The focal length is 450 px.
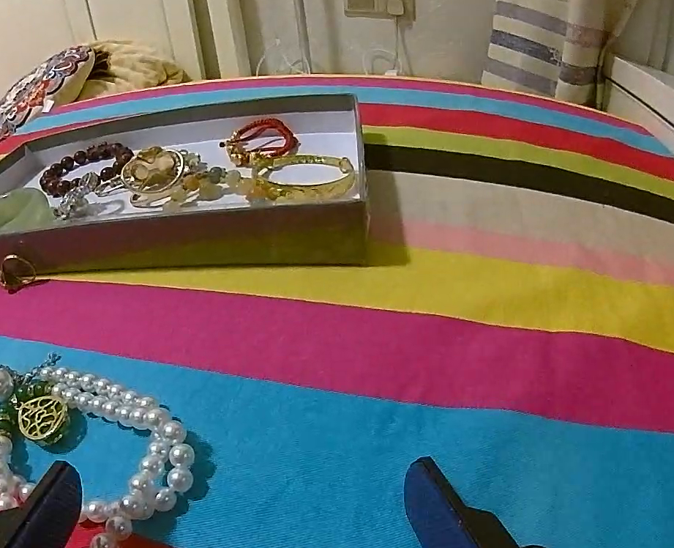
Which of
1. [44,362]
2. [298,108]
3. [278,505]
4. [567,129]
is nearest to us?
[278,505]

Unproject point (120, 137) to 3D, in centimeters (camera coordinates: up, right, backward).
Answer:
(11.9, -17.1, -33.2)

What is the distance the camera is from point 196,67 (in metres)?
1.126

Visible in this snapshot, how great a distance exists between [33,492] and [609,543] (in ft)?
0.524

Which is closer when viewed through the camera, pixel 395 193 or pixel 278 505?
pixel 278 505

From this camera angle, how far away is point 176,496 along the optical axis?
0.384ft

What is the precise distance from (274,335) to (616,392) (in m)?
0.138

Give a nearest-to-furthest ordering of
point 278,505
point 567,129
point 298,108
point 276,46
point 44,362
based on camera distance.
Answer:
point 278,505 → point 44,362 → point 298,108 → point 567,129 → point 276,46

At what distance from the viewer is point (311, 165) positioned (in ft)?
0.923

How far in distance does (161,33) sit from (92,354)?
1.216 metres

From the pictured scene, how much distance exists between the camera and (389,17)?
101.7cm

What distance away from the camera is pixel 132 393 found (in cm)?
14.1

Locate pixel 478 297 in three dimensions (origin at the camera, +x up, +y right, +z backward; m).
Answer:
(-0.008, 0.061, -0.188)

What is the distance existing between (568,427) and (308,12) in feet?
3.843

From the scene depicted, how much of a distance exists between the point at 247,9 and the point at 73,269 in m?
1.105

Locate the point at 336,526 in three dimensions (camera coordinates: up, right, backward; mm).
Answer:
(-69, 2, -112)

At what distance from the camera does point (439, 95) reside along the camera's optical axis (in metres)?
0.436

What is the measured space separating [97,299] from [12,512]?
139 millimetres

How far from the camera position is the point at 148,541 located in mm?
105

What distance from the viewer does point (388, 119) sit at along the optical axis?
36.9 centimetres

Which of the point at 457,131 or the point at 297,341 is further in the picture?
the point at 457,131

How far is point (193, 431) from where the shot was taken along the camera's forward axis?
136 millimetres

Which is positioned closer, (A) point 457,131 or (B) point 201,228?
(B) point 201,228
